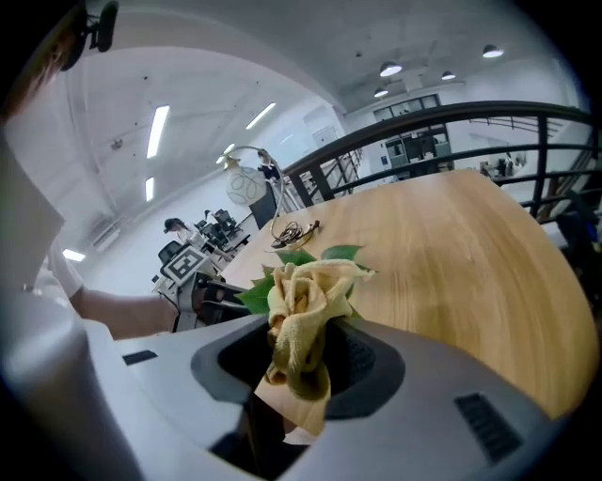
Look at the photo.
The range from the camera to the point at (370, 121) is 4.502m.
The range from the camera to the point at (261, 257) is 0.613m.
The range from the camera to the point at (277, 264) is 0.504m.
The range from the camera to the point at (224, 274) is 0.678m.
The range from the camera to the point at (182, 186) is 4.438m.
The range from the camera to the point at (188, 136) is 2.887m.
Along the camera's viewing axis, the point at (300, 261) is 0.214m out.
